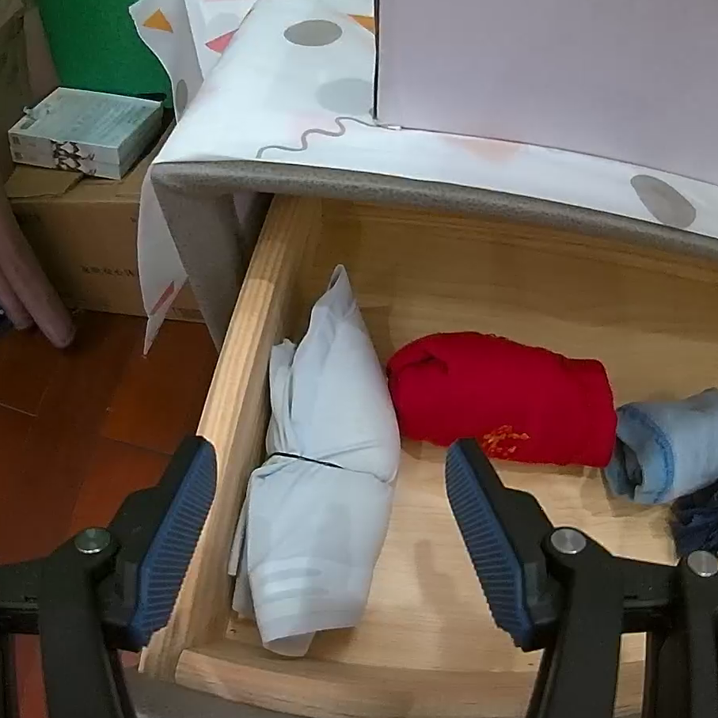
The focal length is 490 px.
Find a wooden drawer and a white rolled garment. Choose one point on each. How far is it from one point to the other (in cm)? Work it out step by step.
Wooden drawer: pixel (493, 697), depth ≈ 12.3 cm
White rolled garment: pixel (338, 384), depth ≈ 22.2 cm
Offset in the image plane ≈ 11.5 cm
Depth offset = 22.2 - 12.3 = 9.9 cm
Straight-line distance = √(offset in the image plane² + depth offset²) = √(11.5² + 9.9²) = 15.2 cm
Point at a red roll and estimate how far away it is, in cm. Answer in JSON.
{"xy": [503, 401], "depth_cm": 21.1}
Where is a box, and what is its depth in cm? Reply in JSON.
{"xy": [575, 20], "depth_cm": 13.1}
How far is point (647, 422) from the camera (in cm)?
21.4
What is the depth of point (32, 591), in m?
0.06
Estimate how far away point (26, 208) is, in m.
0.51
